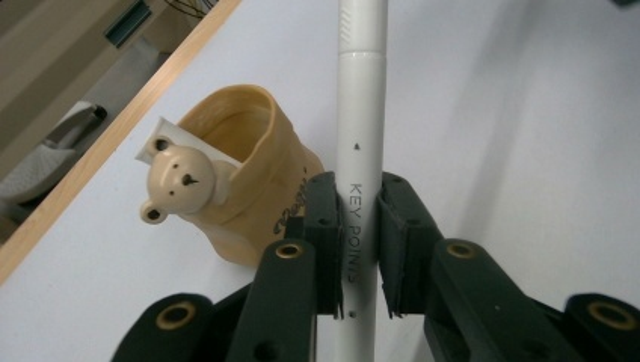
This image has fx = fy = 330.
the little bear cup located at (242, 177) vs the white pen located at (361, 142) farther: little bear cup
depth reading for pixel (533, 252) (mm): 156
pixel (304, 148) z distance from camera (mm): 190
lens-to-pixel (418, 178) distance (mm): 199
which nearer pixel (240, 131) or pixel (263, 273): pixel (263, 273)
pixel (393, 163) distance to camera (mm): 211
